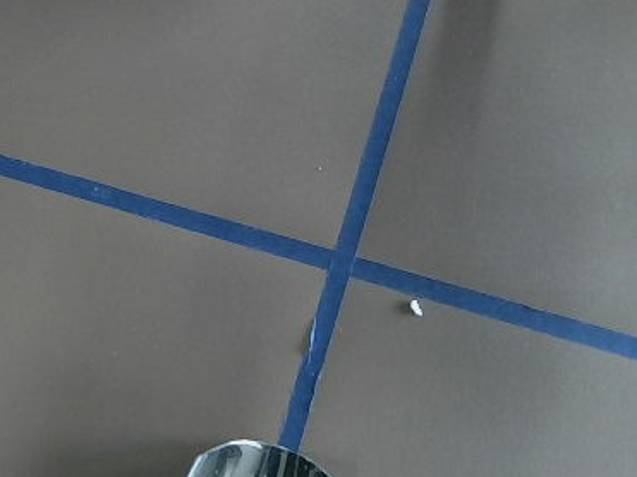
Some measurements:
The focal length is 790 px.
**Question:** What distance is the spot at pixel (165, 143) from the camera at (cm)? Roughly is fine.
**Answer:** 38 centimeters.

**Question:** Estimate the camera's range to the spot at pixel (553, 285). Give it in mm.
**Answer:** 379 millimeters.

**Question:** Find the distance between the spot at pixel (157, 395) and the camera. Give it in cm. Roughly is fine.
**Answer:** 36 centimeters.

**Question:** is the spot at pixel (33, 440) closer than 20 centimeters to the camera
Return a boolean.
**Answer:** False

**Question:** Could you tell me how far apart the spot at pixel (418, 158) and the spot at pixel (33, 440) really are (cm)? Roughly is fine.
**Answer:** 22 centimeters.

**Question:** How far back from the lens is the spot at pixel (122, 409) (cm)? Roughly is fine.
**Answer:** 36 centimeters.

